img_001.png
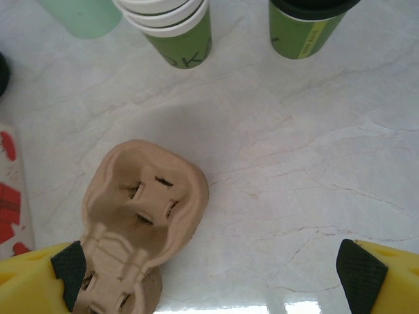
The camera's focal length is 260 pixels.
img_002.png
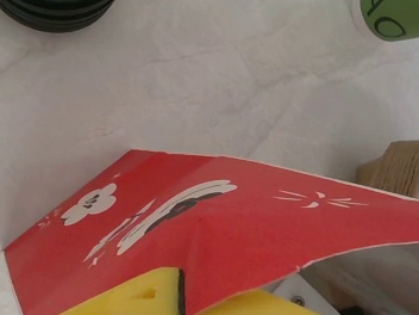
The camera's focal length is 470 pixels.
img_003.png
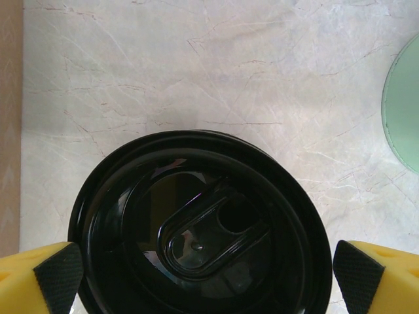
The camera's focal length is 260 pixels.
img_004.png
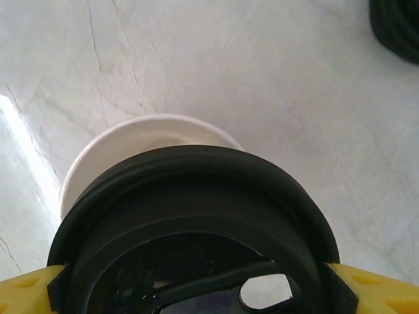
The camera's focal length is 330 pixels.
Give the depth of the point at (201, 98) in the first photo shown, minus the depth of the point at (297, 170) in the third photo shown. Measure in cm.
16.8 cm
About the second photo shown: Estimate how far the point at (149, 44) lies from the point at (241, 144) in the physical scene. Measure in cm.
about 10.8 cm
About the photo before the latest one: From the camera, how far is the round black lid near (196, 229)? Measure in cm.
about 10.6 cm
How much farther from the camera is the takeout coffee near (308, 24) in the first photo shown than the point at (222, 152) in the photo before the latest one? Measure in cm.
14.0 cm
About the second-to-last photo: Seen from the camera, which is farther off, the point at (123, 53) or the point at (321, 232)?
the point at (123, 53)
